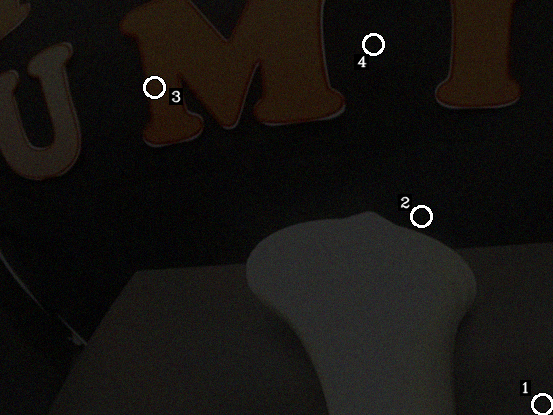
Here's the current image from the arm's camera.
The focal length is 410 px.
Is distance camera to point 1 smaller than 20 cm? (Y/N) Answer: Y
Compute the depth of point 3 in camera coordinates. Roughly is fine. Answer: approximately 69 cm
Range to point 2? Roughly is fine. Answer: approximately 77 cm
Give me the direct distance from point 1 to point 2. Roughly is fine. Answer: approximately 68 cm
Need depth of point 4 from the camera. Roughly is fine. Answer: approximately 63 cm
